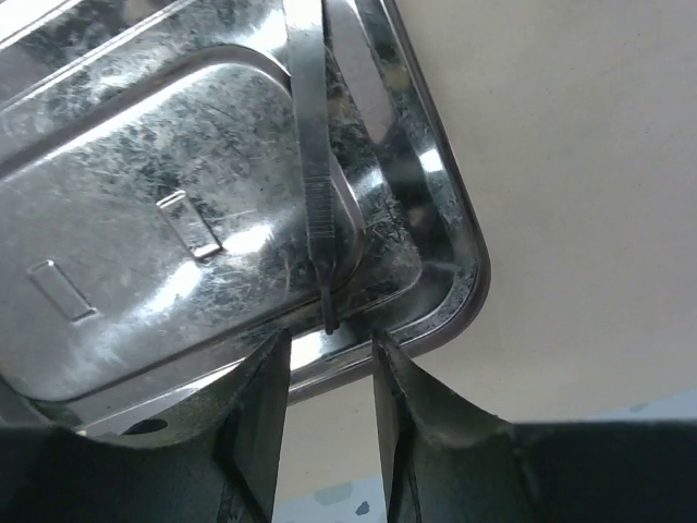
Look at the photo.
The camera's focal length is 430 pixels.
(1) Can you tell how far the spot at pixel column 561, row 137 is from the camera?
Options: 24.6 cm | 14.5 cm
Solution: 14.5 cm
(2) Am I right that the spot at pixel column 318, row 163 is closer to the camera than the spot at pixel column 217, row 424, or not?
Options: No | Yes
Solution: No
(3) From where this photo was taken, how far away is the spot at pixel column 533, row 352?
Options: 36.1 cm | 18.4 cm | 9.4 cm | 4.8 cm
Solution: 18.4 cm
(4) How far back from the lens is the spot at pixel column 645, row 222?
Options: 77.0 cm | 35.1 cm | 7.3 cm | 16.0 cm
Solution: 16.0 cm
